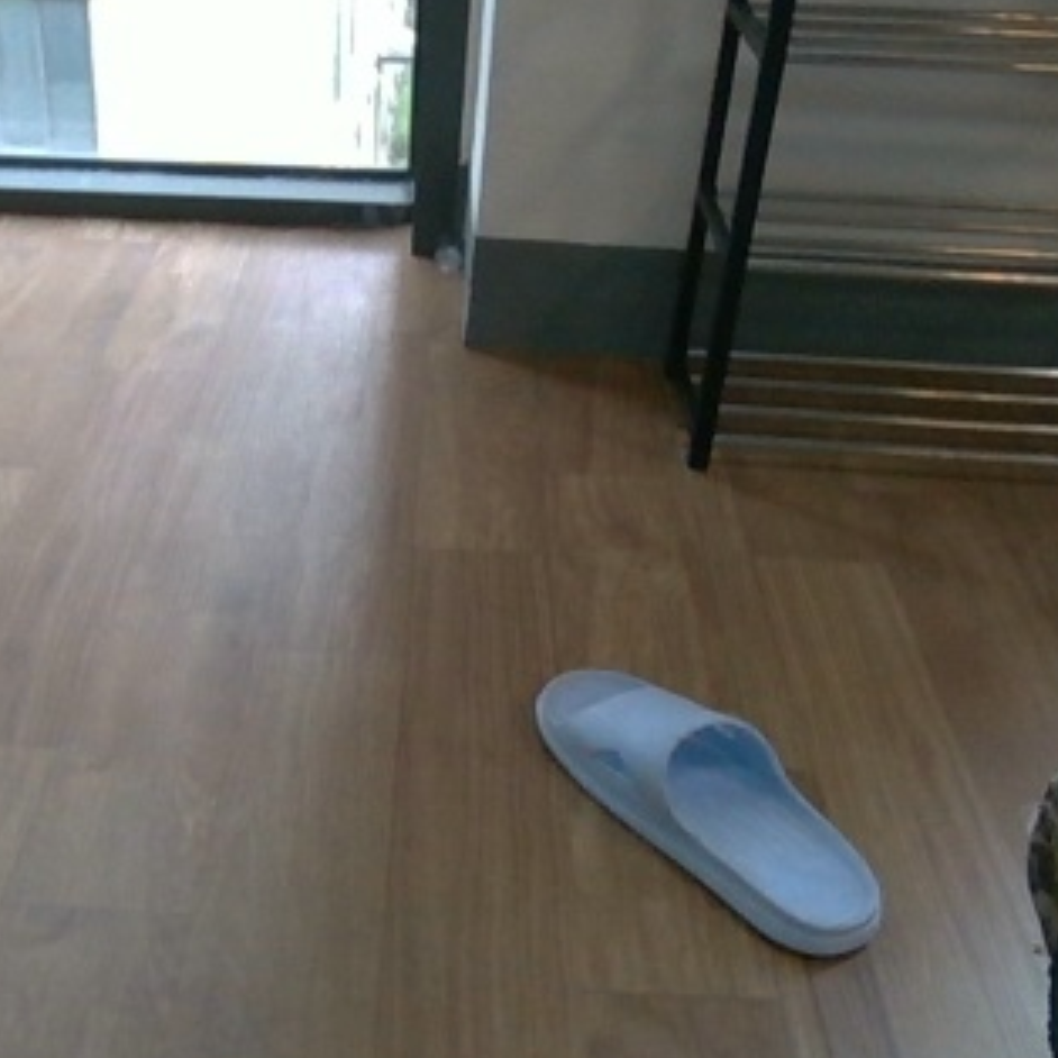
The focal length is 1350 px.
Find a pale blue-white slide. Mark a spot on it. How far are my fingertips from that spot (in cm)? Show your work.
Where the fingertips would meet: pixel (472, 810), depth ≈ 10.2 cm
Pale blue-white slide: pixel (678, 769), depth ≈ 77.6 cm
Ahead = object depth - fingertip depth = 77.6 - 10.2 = 67.4 cm
Right of the fingertips ≈ 17.8 cm
Down from the fingertips ≈ 11.9 cm
Straight-line distance = √(ahead² + right² + down²) = √(67.4² + 17.8² + 11.9²) = 70.7 cm
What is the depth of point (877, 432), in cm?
118.8
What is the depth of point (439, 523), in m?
1.060
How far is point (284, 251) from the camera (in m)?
1.572
